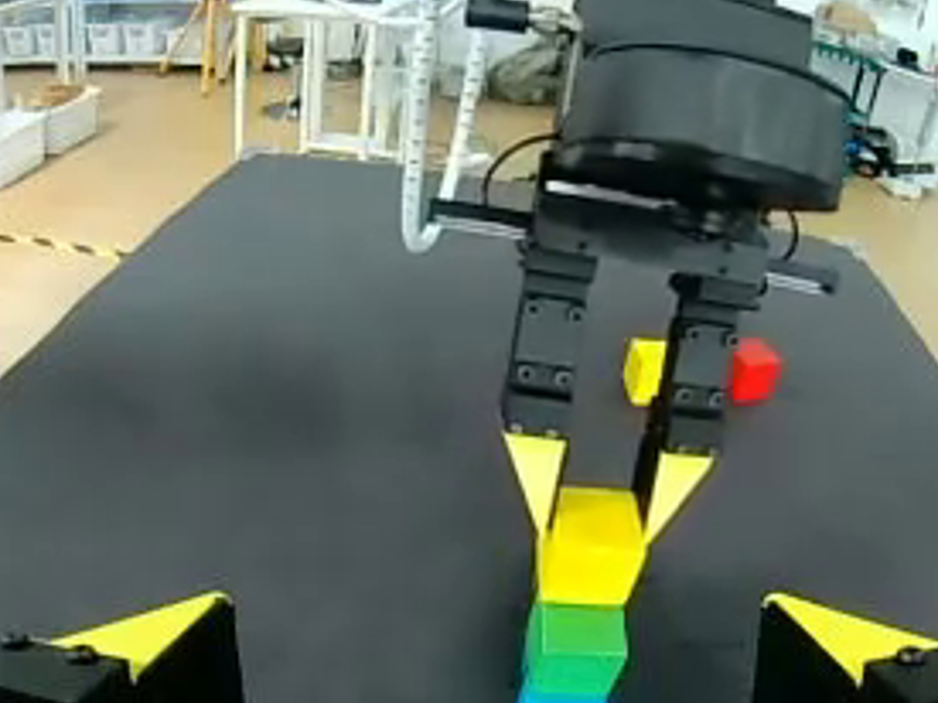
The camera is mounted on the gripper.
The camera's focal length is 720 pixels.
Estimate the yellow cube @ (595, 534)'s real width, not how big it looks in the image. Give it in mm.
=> Just about 34 millimeters.
